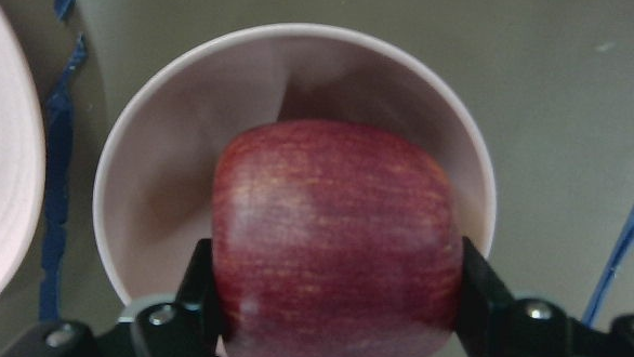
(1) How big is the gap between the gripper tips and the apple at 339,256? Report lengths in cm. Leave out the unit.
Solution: 3.6
